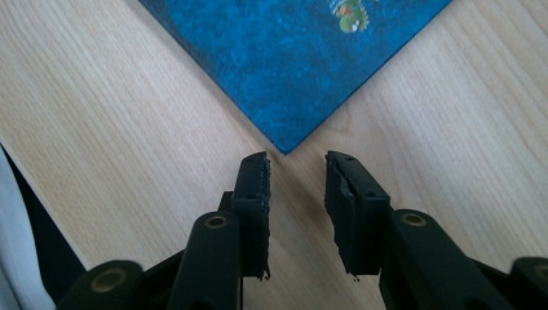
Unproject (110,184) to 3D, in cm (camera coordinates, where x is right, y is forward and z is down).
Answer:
(-6.5, 11.2, 1.2)

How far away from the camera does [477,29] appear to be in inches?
4.29

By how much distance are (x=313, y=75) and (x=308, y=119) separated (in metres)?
0.017

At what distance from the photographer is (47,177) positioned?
11.2 cm

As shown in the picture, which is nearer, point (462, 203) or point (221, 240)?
point (221, 240)

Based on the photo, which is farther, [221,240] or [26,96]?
[26,96]

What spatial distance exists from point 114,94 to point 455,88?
13.5 centimetres

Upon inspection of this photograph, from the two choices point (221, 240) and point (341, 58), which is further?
point (341, 58)

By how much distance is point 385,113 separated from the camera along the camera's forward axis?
0.111 meters

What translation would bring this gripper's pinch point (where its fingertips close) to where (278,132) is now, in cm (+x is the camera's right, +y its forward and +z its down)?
(-0.7, -0.6, -1.5)

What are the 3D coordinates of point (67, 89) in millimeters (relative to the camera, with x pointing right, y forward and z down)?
(-83, 112, -26)

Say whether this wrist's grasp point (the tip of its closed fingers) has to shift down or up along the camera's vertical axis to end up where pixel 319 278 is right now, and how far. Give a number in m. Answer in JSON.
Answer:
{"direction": "down", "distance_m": 0.043}

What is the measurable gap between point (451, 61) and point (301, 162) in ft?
0.233

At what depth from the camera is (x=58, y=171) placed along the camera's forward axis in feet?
0.369

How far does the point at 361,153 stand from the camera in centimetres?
11.1

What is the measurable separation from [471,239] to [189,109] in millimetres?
124

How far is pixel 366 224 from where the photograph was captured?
0.069 metres

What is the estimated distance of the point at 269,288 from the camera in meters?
0.113

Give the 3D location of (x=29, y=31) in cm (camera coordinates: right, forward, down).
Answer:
(-9.8, 11.2, -4.9)

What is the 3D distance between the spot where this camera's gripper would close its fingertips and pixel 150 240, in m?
0.065

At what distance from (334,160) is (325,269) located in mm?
51

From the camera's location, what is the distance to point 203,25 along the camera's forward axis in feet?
0.352

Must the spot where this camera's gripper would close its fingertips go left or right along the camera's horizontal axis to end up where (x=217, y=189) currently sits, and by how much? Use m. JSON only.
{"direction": "left", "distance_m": 0.031}

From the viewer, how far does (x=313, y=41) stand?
0.097 m

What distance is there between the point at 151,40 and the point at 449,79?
0.119 meters
